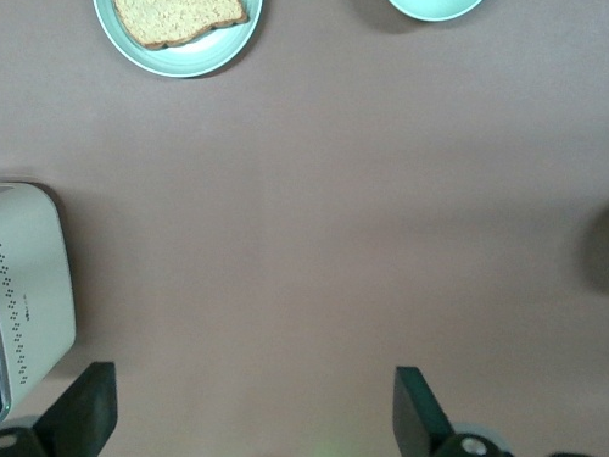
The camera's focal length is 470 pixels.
The surface at 568,117 or the surface at 486,416, farther from camera?
Answer:
The surface at 486,416
At what distance from the camera does the surface at 134,121 appear?
Answer:
0.587m
How far away from the viewer does the surface at 140,347 sit?
Answer:
0.671m
Along the viewing direction, how far away is the surface at 384,402?
Answer:
0.693m
How far does the camera sit from the surface at 450,127?
Answer:
0.589m
Given 0.4m, is the surface at 311,223 nearer the camera than that? (Y/N)
Answer:
N
